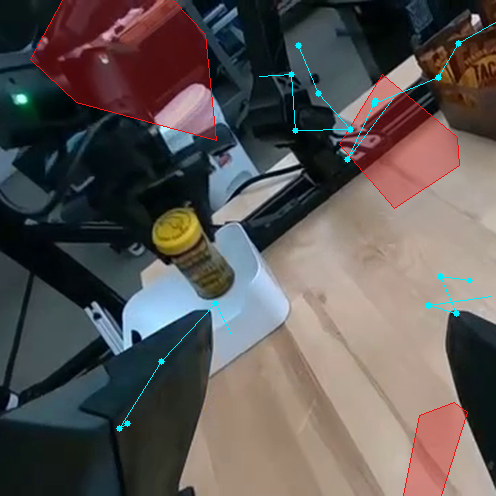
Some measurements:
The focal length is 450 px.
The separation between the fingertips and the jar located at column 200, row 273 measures 35.5 cm.
